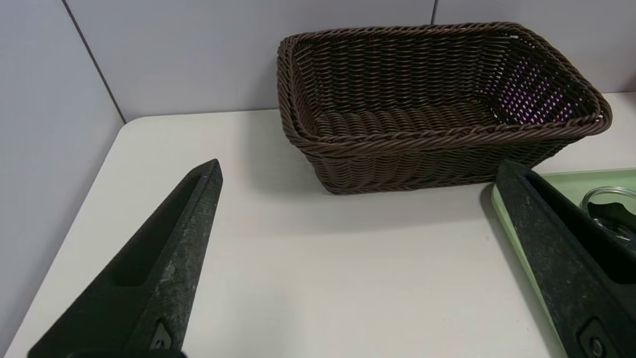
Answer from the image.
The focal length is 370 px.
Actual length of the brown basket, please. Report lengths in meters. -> 0.298 m
